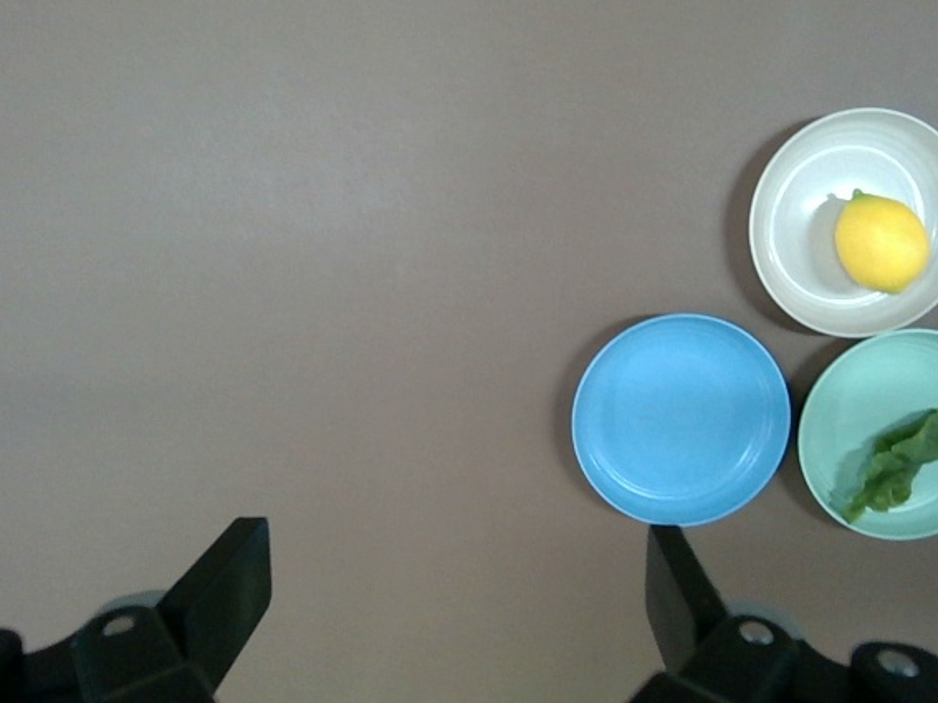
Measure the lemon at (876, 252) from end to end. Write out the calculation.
Actual size ≈ 7.0 cm
Edge pixels: (861, 283), (901, 204)
Size in the image = √((901 - 861)² + (283 - 204)²) = 89 px
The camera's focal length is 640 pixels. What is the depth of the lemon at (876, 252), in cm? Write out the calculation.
Distance from the camera = focal length × actual size / size in the image = 640 × 7.0 / 89 = 50.3 cm
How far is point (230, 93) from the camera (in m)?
0.564
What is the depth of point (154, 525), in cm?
61.6
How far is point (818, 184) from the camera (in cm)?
56.4
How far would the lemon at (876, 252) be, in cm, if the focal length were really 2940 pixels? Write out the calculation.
Distance from the camera = focal length × actual size / size in the image = 2940 × 7.0 / 89 = 231.2 cm
